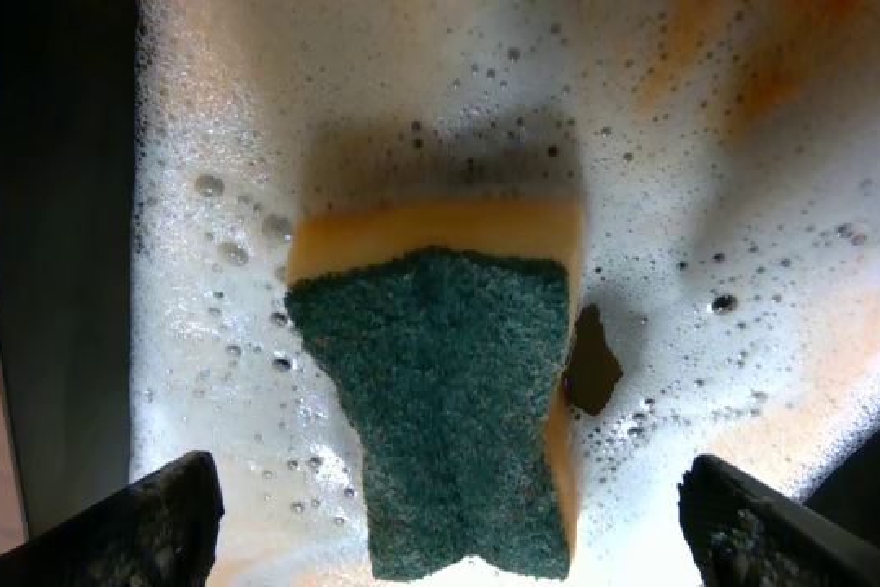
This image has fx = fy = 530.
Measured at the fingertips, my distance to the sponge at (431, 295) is 3cm.
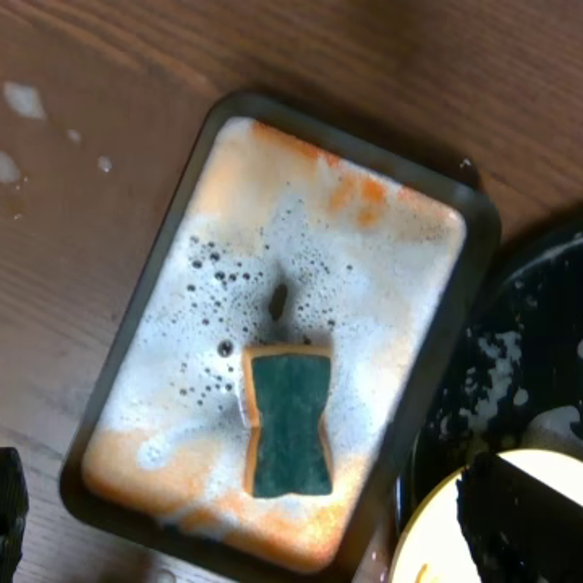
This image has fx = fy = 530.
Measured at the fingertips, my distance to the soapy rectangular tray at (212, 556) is 28cm.
